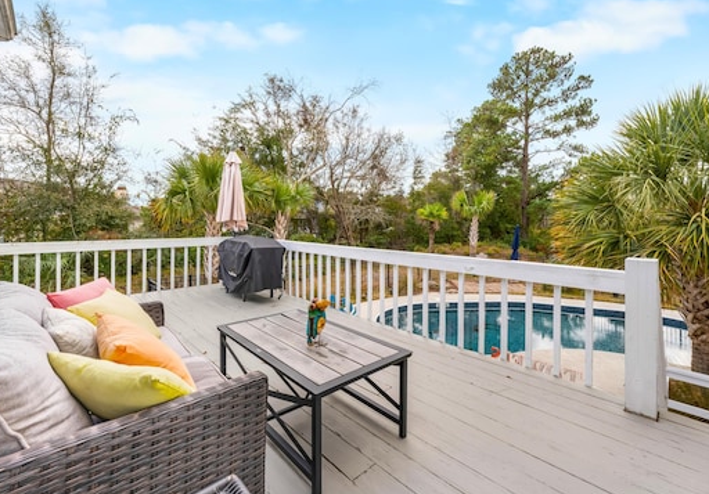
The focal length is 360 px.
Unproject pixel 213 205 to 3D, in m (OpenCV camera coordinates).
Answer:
(-2.33, -0.72, 6.19)

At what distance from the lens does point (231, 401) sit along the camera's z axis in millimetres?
1289

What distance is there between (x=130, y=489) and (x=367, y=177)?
1242cm

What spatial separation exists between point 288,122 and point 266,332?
11047 millimetres

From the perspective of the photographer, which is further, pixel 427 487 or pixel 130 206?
pixel 130 206

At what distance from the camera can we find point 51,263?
23.1 feet

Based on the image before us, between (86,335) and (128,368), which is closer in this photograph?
(128,368)

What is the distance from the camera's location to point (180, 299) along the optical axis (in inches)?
194

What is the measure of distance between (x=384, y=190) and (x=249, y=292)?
966 cm

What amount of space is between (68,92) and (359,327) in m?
7.88

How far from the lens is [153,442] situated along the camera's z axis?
44.3 inches

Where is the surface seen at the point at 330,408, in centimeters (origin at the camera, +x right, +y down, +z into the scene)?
(-14, 99, 227)

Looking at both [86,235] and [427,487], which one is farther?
[86,235]

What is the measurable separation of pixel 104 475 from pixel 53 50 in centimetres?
916

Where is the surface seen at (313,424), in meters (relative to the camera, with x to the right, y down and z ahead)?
(-0.17, 0.75, 1.58)

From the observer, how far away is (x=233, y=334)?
232 cm

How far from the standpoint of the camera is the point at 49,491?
0.96 metres

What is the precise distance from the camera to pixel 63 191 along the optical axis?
24.5 feet

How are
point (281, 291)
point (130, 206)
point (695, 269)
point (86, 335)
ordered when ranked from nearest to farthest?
1. point (86, 335)
2. point (695, 269)
3. point (281, 291)
4. point (130, 206)

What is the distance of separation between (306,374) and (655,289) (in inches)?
76.8

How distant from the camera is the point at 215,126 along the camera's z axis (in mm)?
12120

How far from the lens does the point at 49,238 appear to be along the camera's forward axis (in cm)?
730

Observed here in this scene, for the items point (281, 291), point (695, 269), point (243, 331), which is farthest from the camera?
point (281, 291)
